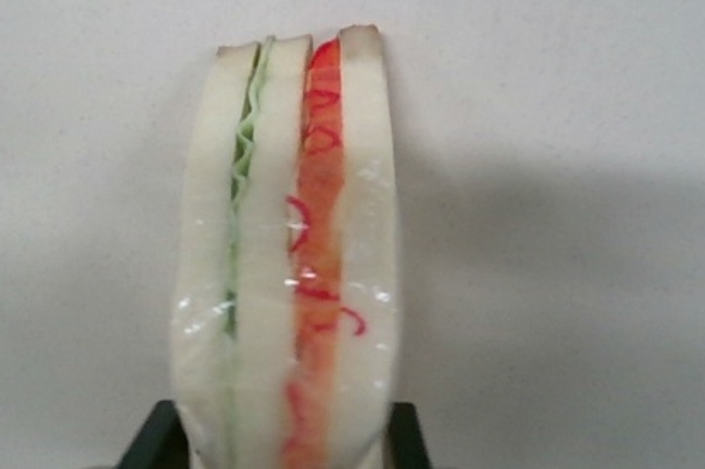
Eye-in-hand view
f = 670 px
sideways and up-down TCP shift to the sandwich at [300, 296]: Right: 4 millimetres, up: 40 millimetres
the tray at [640, 142] distance (gripper tips): 126 millimetres
the sandwich at [300, 296] depth: 139 millimetres
